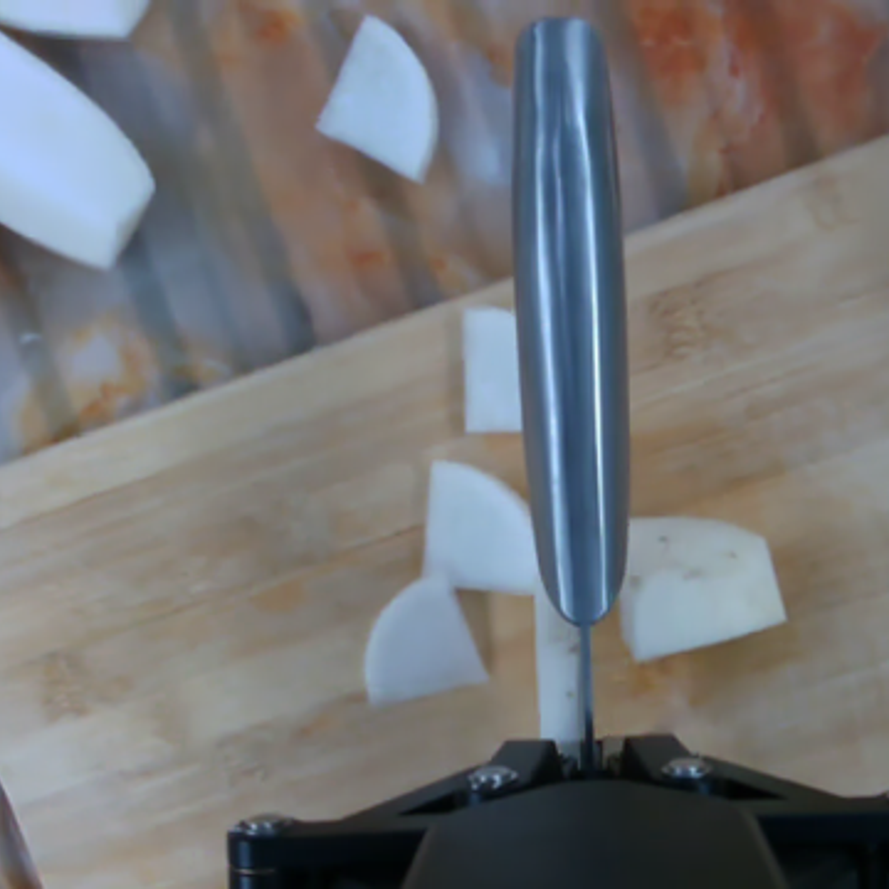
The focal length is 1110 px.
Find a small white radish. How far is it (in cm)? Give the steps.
Location: (379, 114)
Edge pixels: (366, 153), (416, 54)
Span in the image = √((416 − 366)² + (153 − 54)²) = 111 px
True span ≈ 3.2 cm
Depth = focal length × true span / span in the image = 1110 × 3.2 / 111 = 32.0 cm
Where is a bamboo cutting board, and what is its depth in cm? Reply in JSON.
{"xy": [159, 569], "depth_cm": 33.2}
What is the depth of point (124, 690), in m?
0.335
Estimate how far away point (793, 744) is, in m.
0.325
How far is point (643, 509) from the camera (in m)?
0.322
